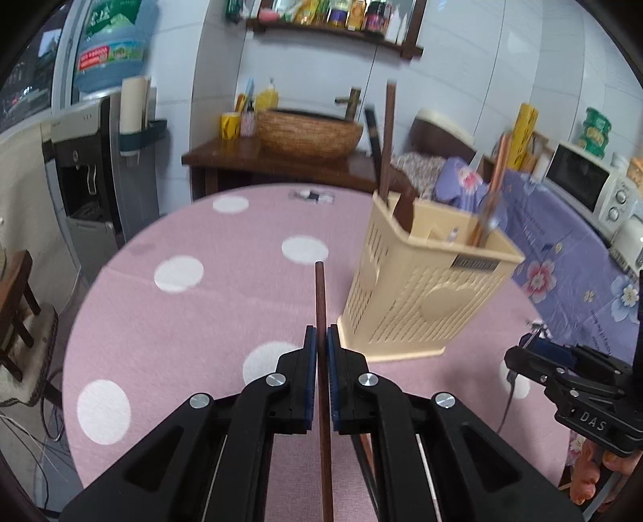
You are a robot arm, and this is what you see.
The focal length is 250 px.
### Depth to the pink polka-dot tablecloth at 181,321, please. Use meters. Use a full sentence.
The range from the camera to the pink polka-dot tablecloth at 181,321 is 0.237 meters.

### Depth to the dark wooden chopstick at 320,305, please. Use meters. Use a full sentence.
The range from the camera to the dark wooden chopstick at 320,305 is 0.140 meters.

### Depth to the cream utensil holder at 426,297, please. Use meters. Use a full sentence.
The range from the camera to the cream utensil holder at 426,297 is 0.183 meters.

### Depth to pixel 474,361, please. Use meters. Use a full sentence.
The range from the camera to pixel 474,361 is 0.266 meters.

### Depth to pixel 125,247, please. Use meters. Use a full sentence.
The range from the camera to pixel 125,247 is 0.299 meters.

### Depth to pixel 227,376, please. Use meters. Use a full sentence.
The range from the camera to pixel 227,376 is 0.205 meters.

